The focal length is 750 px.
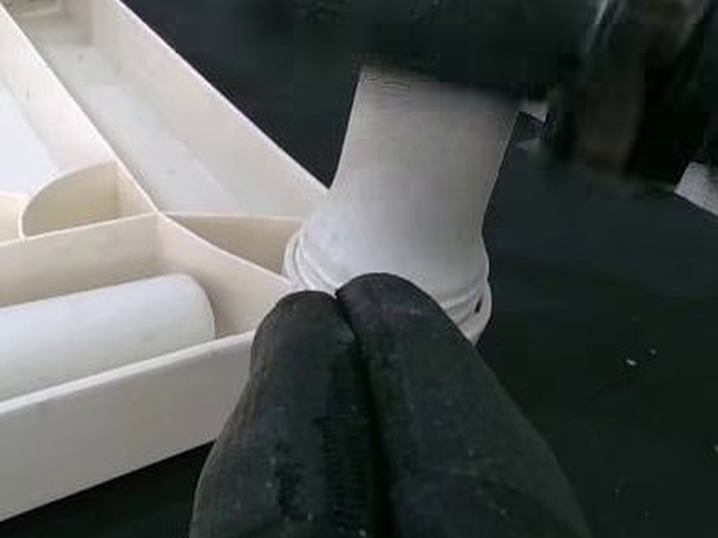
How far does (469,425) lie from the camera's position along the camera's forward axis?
0.067 m

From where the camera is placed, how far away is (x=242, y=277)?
19.8 cm

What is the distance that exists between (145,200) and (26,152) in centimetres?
9.4

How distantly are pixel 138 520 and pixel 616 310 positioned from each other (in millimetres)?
188

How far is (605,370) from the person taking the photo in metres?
0.260

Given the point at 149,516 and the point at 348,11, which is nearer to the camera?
the point at 348,11

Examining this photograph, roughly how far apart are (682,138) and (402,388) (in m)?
0.073

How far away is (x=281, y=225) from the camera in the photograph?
214mm

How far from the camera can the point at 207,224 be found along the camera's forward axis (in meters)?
0.206

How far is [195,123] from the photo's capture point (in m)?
0.288

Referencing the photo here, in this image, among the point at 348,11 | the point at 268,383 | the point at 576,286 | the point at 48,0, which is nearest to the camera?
the point at 268,383

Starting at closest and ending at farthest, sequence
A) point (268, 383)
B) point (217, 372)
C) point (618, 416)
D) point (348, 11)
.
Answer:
1. point (268, 383)
2. point (348, 11)
3. point (217, 372)
4. point (618, 416)

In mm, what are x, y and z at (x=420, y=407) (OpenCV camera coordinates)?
(5, 12, 69)

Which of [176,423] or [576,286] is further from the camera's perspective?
[576,286]

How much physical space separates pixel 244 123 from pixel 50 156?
0.076m

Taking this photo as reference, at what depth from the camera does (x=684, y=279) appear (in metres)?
0.316

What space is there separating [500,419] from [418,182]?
0.334 feet

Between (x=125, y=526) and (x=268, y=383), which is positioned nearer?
(x=268, y=383)

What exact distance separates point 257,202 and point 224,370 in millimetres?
96

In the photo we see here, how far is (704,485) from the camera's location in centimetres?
23.0

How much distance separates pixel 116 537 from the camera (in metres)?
0.177

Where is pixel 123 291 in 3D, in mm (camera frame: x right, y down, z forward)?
(-61, 6, 193)

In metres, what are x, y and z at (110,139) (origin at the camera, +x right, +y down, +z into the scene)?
(-0.101, -0.052, 0.297)
